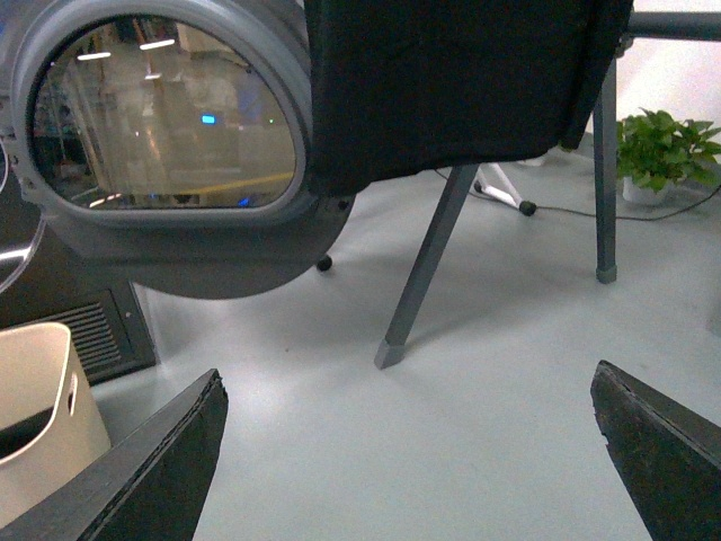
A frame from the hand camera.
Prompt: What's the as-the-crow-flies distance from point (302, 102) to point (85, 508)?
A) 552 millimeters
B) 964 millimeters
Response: A)

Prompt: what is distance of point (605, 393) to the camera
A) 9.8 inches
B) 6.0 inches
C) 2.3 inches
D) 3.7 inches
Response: D)

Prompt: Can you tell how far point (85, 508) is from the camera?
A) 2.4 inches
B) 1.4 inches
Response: A)

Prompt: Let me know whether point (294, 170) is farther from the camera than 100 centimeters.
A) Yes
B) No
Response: B)

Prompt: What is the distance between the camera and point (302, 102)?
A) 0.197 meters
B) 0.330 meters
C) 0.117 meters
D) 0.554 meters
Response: D)

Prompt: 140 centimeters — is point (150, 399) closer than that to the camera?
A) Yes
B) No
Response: A)

